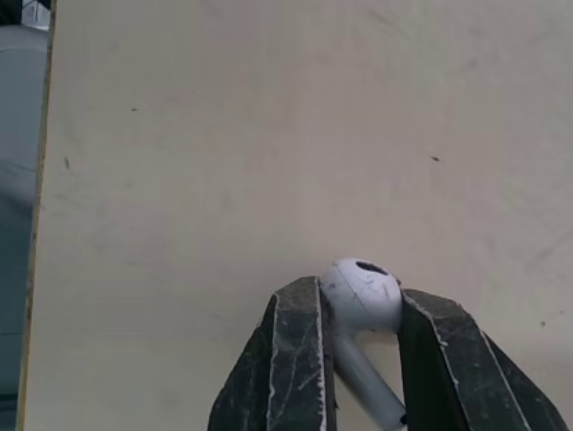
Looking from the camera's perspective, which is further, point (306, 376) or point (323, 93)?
point (323, 93)

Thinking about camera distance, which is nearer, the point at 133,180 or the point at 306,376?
the point at 306,376

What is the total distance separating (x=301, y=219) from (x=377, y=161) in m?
0.018

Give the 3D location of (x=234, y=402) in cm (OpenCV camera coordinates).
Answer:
(-0.6, 2.3, 6.6)

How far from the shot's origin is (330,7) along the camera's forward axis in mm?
108

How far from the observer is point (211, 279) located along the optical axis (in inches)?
4.01

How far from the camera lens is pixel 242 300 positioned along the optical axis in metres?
0.100

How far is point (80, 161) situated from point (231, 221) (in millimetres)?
31

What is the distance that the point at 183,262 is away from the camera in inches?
4.05

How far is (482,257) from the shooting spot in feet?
0.322

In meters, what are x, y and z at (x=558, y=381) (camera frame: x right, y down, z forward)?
(0.050, 0.030, 0.093)

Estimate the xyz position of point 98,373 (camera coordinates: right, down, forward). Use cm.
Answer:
(-3.5, 2.9, 10.1)

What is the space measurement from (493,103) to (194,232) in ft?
0.204

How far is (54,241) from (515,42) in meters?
0.097

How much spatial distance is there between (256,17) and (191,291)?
0.055 metres

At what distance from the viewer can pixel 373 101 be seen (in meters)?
0.104

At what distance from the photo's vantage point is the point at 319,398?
6.3 cm

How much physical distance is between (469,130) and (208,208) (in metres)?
0.052

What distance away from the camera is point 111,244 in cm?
10.5

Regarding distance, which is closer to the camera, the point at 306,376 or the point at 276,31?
the point at 306,376

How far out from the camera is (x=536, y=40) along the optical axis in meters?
0.103
